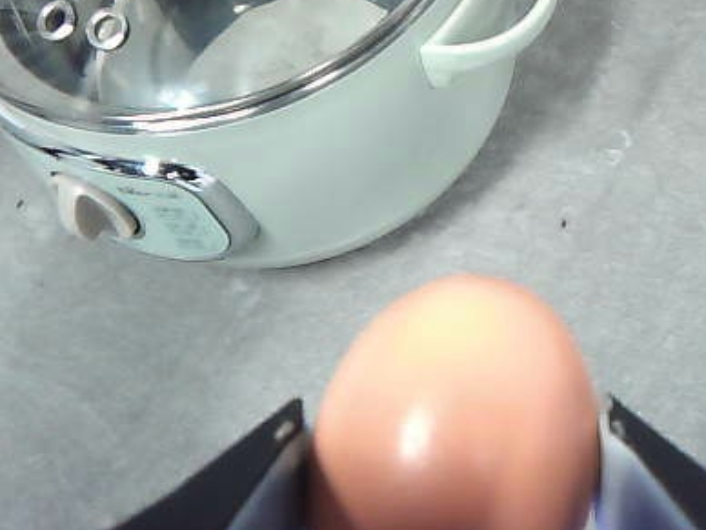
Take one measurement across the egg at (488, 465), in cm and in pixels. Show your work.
Physical size ≈ 4.1 cm
Edge pixels: (310, 465), (597, 465)
Size in the image = 597 - 310 = 287 px
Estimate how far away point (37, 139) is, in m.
0.313
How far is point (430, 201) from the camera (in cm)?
39.0
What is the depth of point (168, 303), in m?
0.415
